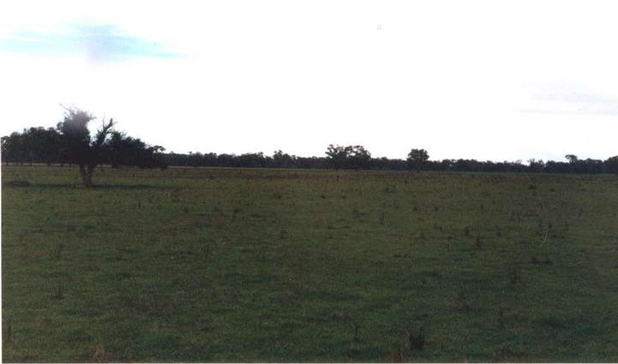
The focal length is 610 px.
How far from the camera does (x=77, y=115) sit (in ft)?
163

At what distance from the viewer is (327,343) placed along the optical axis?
9445mm

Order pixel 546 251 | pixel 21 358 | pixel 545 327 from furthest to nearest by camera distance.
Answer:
pixel 546 251
pixel 545 327
pixel 21 358

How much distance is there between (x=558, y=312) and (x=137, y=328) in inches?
301

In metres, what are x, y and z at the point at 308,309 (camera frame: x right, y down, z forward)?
(-0.02, 2.37, 11.38)

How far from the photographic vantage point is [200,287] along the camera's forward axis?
42.3ft

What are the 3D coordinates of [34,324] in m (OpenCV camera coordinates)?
(-4.53, 2.35, 10.11)

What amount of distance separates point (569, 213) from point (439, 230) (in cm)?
1074

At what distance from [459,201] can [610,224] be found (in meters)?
11.7

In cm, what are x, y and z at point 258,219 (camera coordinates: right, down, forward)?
(-208, 155, 2511)

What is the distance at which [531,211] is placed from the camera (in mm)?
30781

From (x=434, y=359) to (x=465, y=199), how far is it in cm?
3011

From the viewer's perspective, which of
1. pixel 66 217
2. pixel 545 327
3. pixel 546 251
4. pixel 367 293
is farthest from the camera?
pixel 66 217

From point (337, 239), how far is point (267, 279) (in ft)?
21.2

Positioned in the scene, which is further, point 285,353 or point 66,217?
point 66,217

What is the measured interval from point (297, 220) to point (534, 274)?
11.8 metres

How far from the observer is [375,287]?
13266mm

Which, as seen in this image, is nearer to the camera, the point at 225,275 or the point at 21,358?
the point at 21,358

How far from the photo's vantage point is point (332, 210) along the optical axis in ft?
97.6

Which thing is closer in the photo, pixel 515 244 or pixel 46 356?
pixel 46 356

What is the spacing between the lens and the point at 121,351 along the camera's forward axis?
888 centimetres

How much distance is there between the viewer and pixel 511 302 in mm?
12141

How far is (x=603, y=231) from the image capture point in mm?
22859
